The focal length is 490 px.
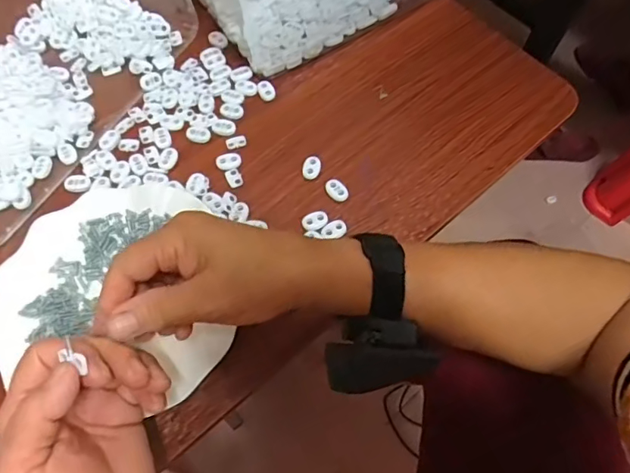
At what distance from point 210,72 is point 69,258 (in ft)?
0.72

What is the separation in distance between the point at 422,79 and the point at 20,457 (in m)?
0.43

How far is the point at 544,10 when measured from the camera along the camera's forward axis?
1.818ft

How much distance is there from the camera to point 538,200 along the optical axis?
1.02 metres

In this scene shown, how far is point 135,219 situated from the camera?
1.318ft

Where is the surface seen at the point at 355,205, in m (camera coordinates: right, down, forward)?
(0.036, -0.028, 0.426)

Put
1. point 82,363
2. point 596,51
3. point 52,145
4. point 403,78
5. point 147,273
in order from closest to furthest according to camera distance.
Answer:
point 82,363 → point 147,273 → point 52,145 → point 403,78 → point 596,51

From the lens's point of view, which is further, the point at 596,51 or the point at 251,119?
the point at 596,51

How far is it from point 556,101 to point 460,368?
0.27 meters

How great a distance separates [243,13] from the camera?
0.46 meters

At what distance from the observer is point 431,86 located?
0.47m

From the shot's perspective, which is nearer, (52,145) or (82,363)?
(82,363)

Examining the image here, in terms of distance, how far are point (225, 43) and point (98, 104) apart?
0.14 metres

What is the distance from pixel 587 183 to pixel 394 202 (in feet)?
2.57

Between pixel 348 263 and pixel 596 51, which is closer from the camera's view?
pixel 348 263

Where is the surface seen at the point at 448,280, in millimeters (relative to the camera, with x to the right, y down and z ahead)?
(83, 27, 302)

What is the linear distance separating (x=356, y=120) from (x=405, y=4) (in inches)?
6.25

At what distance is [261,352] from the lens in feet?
1.20

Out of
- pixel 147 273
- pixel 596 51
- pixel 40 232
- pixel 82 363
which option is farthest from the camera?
pixel 596 51

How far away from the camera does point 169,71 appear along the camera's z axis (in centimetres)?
47.4

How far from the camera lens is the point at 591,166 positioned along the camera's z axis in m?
1.01

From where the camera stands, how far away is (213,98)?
465mm

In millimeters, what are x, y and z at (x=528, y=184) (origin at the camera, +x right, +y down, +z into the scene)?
(450, -110, 1026)
